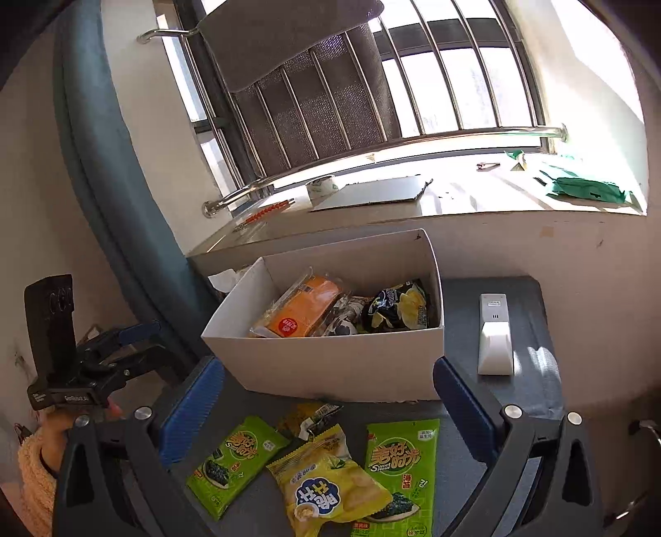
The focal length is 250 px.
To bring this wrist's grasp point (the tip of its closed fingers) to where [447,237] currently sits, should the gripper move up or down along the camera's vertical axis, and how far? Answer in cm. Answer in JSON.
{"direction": "up", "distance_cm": 11.6}

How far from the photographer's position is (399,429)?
227mm

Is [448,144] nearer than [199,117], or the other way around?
[448,144]

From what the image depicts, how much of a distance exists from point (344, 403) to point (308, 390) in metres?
0.048

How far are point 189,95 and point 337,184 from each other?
76.2 cm

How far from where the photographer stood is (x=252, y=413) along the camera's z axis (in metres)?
0.317

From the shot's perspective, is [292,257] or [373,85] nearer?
[292,257]

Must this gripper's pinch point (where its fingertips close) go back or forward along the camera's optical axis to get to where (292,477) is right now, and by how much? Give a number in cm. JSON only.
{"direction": "forward", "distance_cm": 6.1}

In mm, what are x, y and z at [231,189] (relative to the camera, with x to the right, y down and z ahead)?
(-394, -402, 960)

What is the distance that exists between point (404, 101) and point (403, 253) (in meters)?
0.590

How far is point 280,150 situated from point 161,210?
494mm

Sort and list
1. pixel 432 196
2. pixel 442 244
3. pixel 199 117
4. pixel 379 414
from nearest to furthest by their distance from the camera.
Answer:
pixel 379 414 → pixel 442 244 → pixel 432 196 → pixel 199 117

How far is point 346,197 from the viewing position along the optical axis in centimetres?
61.7

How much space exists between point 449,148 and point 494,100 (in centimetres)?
27.0

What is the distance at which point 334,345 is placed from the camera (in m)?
0.228

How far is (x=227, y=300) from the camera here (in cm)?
36.0

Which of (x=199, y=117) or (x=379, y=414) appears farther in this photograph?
(x=199, y=117)

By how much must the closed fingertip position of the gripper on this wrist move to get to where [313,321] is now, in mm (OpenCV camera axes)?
(-17, 13, 224)

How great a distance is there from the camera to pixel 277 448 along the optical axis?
24.7 centimetres

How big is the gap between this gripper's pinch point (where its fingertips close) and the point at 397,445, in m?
0.163

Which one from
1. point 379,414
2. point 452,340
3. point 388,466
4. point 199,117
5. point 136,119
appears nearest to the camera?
point 388,466

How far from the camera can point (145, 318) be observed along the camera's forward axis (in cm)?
70.2

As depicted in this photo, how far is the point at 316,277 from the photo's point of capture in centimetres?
41.0

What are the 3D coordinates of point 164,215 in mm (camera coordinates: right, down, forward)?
(-511, -225, 671)

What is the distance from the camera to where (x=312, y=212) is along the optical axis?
610mm

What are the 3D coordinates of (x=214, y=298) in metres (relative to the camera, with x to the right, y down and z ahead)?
(-0.362, 0.042, 0.775)

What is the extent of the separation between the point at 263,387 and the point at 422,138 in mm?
774
